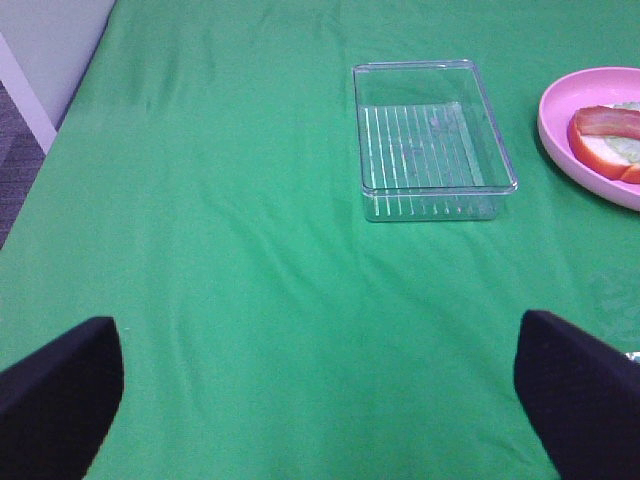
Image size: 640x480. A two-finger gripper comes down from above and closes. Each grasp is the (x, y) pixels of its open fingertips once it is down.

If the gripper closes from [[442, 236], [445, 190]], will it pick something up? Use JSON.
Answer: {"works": false, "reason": "blocked"}

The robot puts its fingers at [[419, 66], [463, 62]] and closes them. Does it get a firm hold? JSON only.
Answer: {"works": false, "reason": "misses"}

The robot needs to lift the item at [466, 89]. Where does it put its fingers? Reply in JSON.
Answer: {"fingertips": [[457, 138], [507, 131]]}

